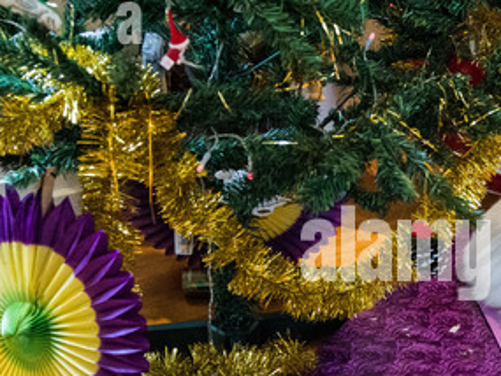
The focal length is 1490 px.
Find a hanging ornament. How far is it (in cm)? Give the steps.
Position in the image: (174, 44)
Opposite edges: (169, 69), (171, 9)
Span in the image = √((171 − 169)² + (69 − 9)²) = 60 px
True span ≈ 7.5 cm
Distance = focal length × true span / span in the image = 1490 × 7.5 / 60 = 186.2 cm
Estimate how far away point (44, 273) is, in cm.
185.2
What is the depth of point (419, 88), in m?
1.963
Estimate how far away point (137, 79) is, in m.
1.842
